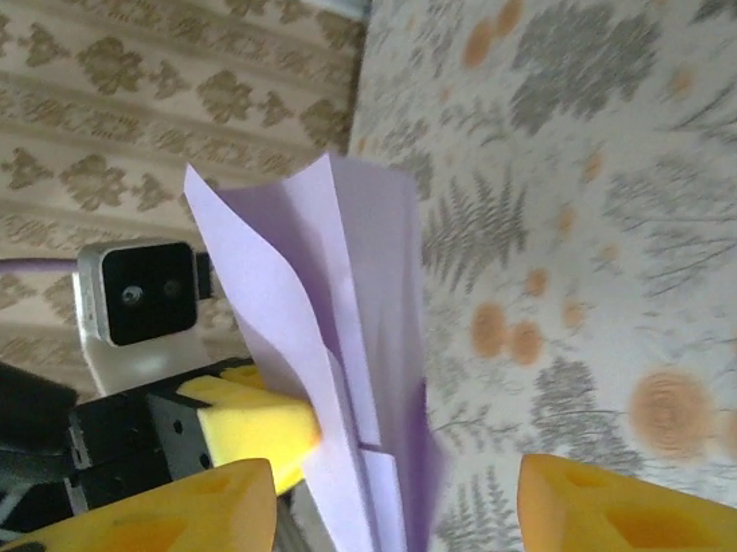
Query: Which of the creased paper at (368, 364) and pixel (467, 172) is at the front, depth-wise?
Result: creased paper at (368, 364)
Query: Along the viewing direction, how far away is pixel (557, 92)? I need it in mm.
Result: 337
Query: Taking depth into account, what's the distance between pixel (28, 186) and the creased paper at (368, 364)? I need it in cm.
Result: 63
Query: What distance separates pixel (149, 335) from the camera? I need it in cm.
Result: 23
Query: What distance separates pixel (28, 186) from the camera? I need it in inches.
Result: 25
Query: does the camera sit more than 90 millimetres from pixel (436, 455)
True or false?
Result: true
